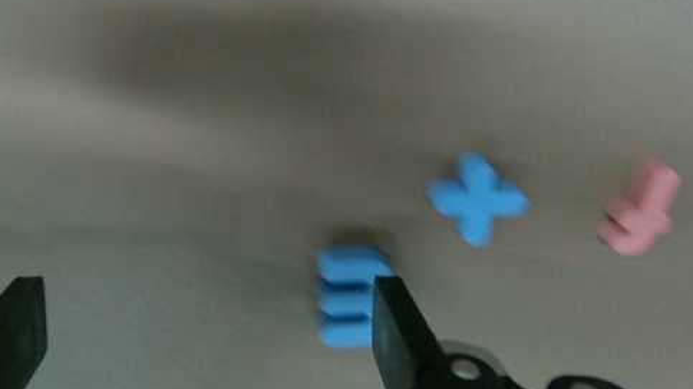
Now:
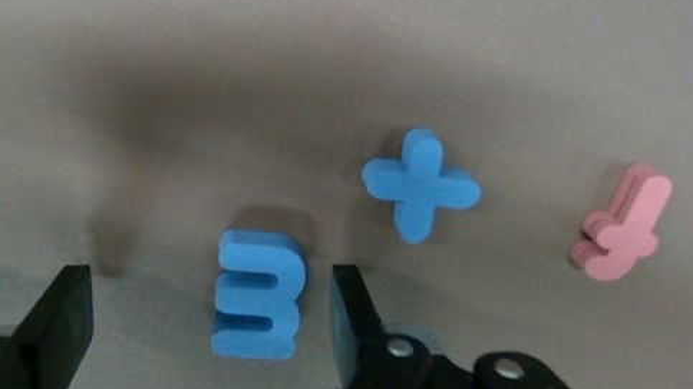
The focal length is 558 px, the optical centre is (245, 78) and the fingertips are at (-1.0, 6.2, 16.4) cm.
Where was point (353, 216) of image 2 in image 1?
[423, 225]
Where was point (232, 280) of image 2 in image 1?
[334, 288]
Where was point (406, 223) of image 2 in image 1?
[468, 229]
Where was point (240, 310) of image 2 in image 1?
[342, 310]
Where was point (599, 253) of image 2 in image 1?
[623, 233]
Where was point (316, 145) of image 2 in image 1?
[389, 175]
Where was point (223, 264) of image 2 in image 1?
[323, 276]
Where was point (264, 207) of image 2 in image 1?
[350, 226]
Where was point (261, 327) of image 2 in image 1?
[362, 323]
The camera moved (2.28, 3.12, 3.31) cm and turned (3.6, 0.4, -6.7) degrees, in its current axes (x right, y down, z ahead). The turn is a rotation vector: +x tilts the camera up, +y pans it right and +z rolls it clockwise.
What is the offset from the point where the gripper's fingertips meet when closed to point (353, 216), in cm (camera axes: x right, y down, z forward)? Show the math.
Same point in image 1: (423, 225)
Lens distortion: small
With the camera's turn undone = (423, 225) rotated by (-3.6, -0.4, 6.7) degrees = (401, 283)
Parallax in y = 283 - 216 = 67 px
Pixels from centre = 283 - 78 = 205 px
Depth = (focal length * move down - pixels from centre * move ahead) / parallax = (558 * 3.12 - 205 * 3.31) / 67 = (1740.96 - 678.55) / 67 = 1062.41 / 67 = 15.9 cm
Right of the camera = (x - centre x) * depth / focal length = (353 - 245) * 15.9 / 558 = 3.1 cm
Down from the camera = (y - centre y) * depth / focal length = (216 - 78) * 15.9 / 558 = 3.9 cm
Offset = (right, down, depth) - fingertips = (3.1, 3.9, 15.9) - (-1.0, 6.2, 16.4) = (4.1, -2.3, -0.5) cm
Would closing now pinch that exact spot? no
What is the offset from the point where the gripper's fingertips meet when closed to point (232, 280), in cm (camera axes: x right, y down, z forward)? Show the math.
Same point in image 1: (334, 288)
Lens distortion: small
With the camera's turn undone = (334, 288) rotated by (-3.6, -0.4, 6.7) degrees = (305, 338)
Parallax in x = 305 - 232 = 73 px
Pixels from centre = 305 - 245 = 60 px
Depth = (focal length * move right - pixels from centre * move ahead) / parallax = (558 * 2.28 - 60 * 3.31) / 73 = (1272.24 - 198.6) / 73 = 1073.64 / 73 = 14.7 cm
Right of the camera = (x - centre x) * depth / focal length = (232 - 245) * 14.7 / 558 = -0.3 cm
Down from the camera = (y - centre y) * depth / focal length = (280 - 78) * 14.7 / 558 = 5.3 cm
Offset = (right, down, depth) - fingertips = (-0.3, 5.3, 14.7) - (-1.0, 6.2, 16.4) = (0.7, -0.9, -1.7) cm
Would closing now pinch that exact spot? yes
